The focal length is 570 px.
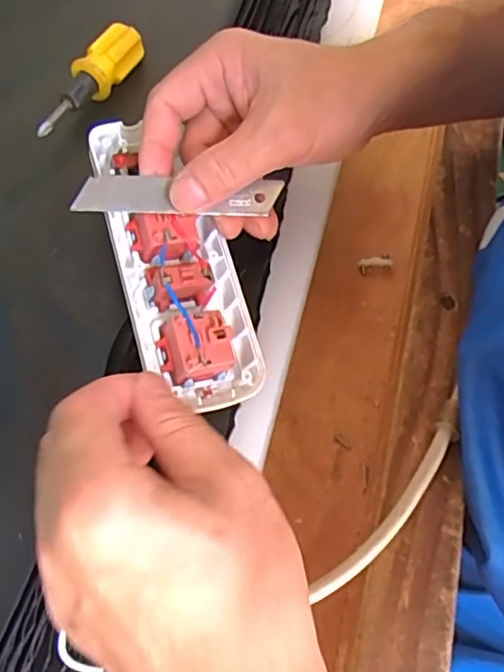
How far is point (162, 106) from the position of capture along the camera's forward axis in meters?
0.27

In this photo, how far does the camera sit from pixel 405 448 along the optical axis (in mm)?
290

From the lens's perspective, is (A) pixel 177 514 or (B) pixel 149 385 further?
(B) pixel 149 385

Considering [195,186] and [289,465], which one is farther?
[289,465]

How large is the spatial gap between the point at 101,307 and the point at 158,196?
0.06 meters

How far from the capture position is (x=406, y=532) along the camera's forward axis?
272 millimetres

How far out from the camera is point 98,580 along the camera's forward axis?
0.16m

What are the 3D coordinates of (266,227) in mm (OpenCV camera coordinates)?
(7, -56, 294)

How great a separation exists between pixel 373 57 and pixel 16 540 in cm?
26.7

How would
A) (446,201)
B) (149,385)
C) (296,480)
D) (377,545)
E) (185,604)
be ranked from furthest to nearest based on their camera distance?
1. (446,201)
2. (296,480)
3. (377,545)
4. (149,385)
5. (185,604)

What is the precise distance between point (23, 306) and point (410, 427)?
202 mm

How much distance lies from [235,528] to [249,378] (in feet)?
0.36

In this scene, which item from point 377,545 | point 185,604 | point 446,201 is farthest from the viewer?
point 446,201

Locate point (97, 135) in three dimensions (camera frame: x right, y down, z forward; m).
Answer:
(-0.082, -0.107, 0.291)

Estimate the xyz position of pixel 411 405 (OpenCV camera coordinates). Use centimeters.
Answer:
(7.9, 3.4, 29.8)

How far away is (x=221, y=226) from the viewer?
0.934 ft

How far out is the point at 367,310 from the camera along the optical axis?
0.37m

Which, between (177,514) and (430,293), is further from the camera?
(430,293)

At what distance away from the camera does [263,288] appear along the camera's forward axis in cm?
31.4

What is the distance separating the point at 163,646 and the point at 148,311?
158 millimetres

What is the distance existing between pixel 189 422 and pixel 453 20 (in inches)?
9.26

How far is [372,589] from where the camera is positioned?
261 mm

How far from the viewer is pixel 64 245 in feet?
0.96
